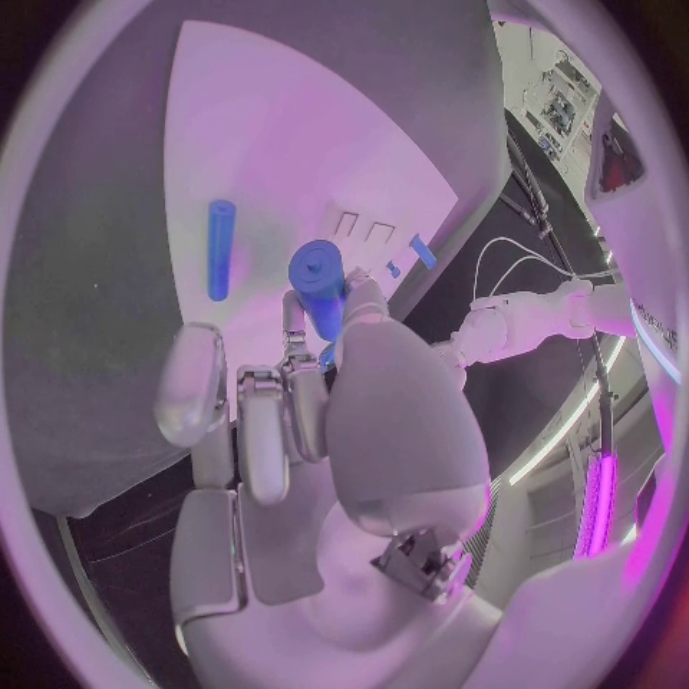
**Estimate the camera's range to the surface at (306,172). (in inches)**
4.0 inches.

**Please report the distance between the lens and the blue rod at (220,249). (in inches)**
3.4 inches.

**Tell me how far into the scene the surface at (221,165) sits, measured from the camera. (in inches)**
2.7 inches.

